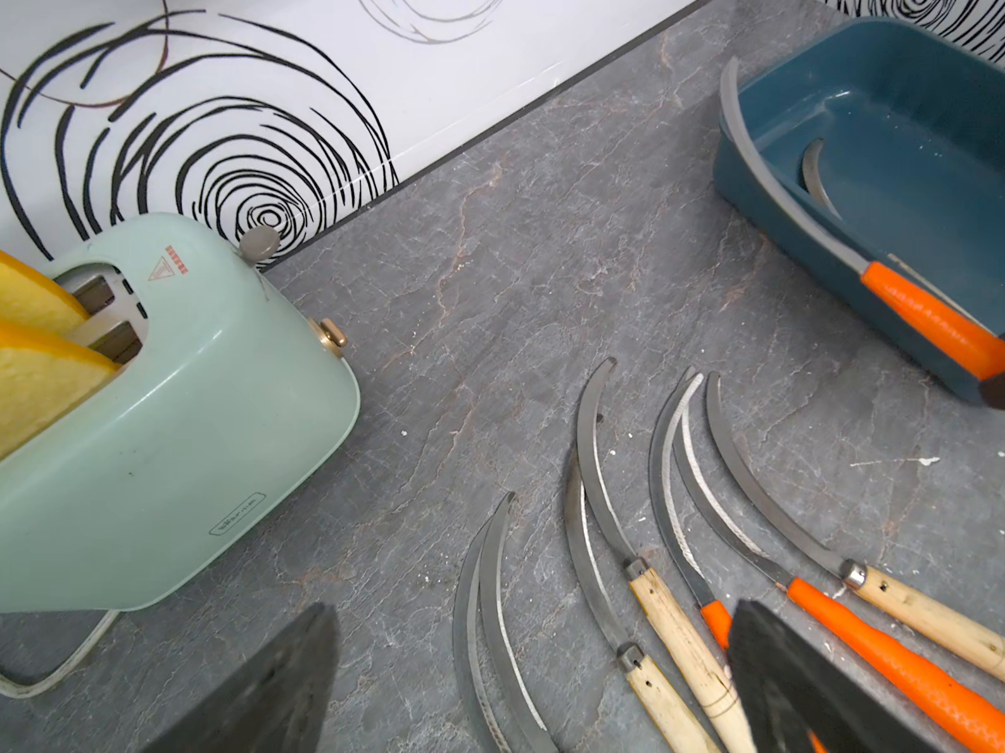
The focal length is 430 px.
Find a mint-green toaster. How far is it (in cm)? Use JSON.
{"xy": [112, 506], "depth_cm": 22.9}
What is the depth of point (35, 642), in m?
0.318
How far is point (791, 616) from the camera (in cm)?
29.5
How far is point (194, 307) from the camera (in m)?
0.228
